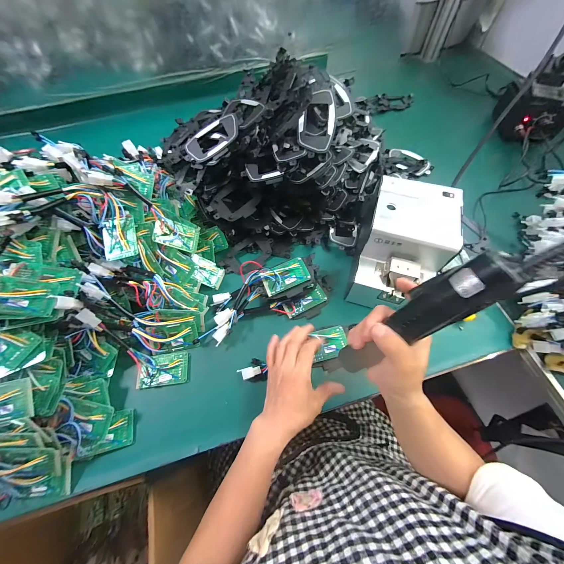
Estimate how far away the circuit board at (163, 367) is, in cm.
39.5
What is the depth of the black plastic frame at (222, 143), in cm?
41.9
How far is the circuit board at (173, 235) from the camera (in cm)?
43.4
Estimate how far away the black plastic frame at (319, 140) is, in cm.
39.1
